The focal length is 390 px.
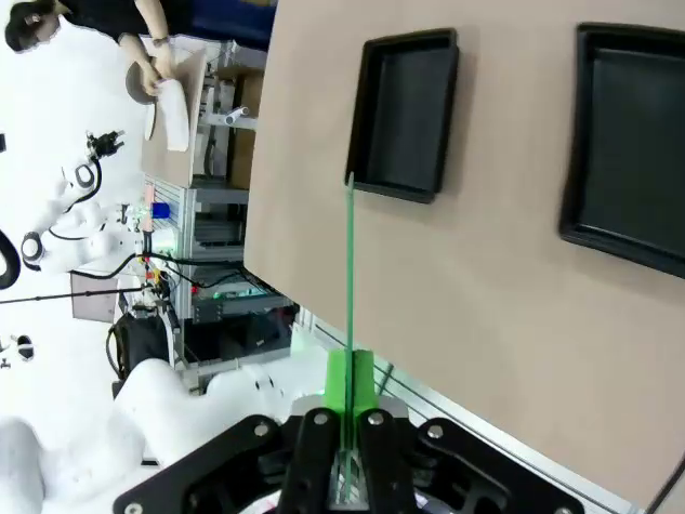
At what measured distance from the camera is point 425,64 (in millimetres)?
402

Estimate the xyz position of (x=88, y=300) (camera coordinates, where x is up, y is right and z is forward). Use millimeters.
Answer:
(-302, -1845, 2373)

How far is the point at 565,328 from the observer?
30.0cm

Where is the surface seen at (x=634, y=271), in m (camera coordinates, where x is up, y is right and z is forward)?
(-0.010, 0.237, 0.250)

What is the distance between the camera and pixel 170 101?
5.018 feet

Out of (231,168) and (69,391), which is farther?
(69,391)

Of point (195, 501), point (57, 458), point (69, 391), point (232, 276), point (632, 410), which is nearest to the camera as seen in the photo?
point (195, 501)

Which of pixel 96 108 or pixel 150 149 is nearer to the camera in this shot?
pixel 150 149

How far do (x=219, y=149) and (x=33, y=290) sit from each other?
1729mm

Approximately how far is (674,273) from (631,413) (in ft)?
0.43

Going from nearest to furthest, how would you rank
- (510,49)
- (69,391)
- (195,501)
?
(195,501), (510,49), (69,391)

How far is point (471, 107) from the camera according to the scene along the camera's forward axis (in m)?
0.36

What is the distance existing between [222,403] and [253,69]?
1683mm

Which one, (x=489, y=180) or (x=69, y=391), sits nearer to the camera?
(x=489, y=180)

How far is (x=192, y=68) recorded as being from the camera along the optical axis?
1457mm

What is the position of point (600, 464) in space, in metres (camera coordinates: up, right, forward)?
(-0.188, 0.236, 0.260)

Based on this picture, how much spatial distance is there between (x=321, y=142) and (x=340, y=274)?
198mm

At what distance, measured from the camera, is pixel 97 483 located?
45.3cm

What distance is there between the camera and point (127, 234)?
1.49 meters

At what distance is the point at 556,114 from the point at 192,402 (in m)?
0.64

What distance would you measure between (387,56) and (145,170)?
2.10m

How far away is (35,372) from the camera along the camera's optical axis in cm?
214.7

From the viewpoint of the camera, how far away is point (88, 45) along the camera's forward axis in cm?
217.7
